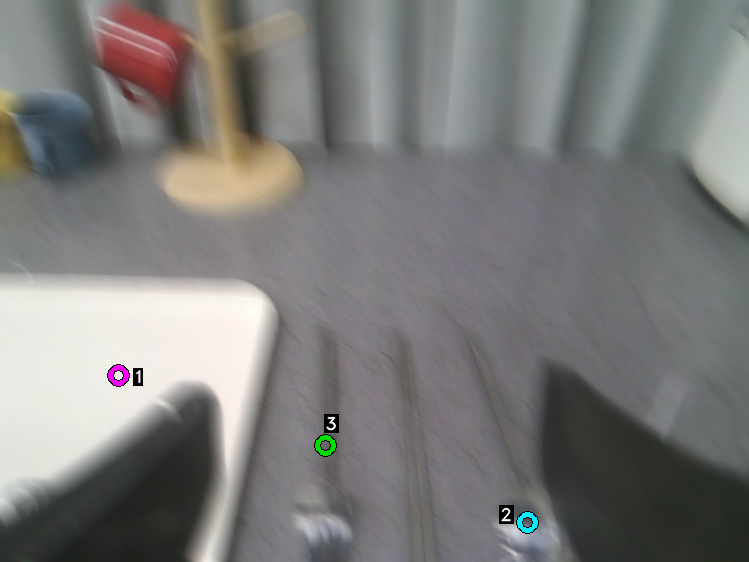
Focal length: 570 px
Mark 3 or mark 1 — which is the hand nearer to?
mark 3

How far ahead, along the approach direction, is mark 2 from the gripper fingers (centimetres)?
16.0

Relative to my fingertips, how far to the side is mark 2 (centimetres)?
right: 8.4

